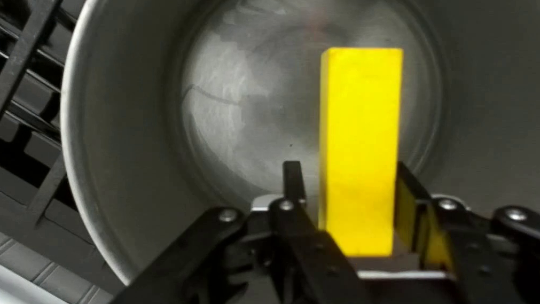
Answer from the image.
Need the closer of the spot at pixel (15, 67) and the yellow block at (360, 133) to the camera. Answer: the yellow block at (360, 133)
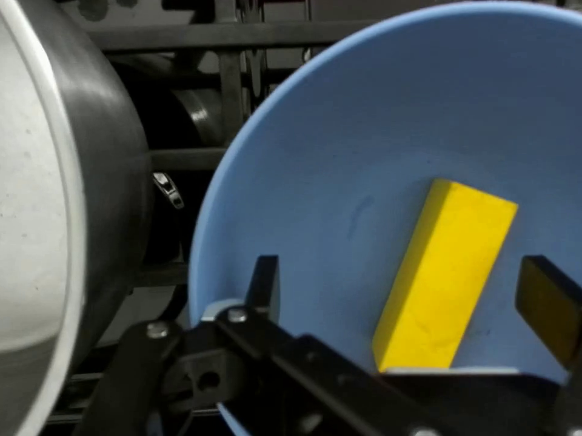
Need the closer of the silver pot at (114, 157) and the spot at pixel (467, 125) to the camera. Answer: the silver pot at (114, 157)
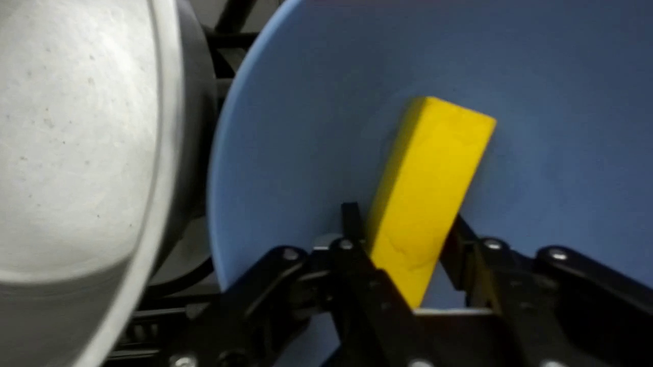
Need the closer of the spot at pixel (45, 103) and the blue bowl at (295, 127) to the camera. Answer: the blue bowl at (295, 127)
